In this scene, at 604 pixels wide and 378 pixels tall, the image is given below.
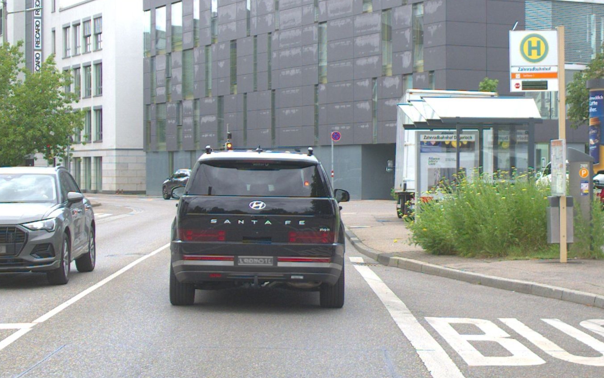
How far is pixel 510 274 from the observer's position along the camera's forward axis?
21.1 m

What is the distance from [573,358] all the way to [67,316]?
18.4 ft

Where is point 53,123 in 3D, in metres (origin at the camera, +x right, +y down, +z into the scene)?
(-10.58, -2.74, 64.74)

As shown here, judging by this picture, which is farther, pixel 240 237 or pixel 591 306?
pixel 591 306

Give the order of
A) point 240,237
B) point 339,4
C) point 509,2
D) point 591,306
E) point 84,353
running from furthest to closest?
point 339,4 > point 509,2 > point 591,306 > point 240,237 > point 84,353

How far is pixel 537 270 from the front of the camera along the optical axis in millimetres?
21534

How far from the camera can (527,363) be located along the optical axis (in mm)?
11952

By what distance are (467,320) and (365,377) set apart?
4.66 meters

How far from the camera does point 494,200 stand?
2486 centimetres

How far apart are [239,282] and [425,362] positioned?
142 inches

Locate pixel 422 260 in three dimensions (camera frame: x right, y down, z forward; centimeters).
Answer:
(197, 115, 2482)

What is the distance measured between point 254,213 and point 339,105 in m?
64.3

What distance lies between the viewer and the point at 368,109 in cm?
7642

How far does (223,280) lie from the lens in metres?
15.3

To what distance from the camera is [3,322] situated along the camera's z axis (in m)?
15.1

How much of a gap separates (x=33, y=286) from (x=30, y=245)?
555mm

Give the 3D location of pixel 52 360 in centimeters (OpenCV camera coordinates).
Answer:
(-196, 134, 1196)

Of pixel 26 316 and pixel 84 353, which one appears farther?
pixel 26 316

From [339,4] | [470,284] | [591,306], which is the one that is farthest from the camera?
[339,4]

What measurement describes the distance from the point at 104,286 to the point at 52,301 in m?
2.32

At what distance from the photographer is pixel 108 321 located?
15.0 metres

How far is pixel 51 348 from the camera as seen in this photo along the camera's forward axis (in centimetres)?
1270
